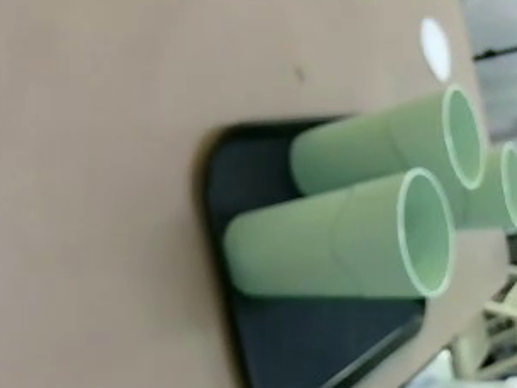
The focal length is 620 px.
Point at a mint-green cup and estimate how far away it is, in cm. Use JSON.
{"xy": [374, 239], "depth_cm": 39.0}
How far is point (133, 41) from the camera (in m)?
0.419
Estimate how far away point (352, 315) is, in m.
0.627
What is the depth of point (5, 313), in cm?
31.7
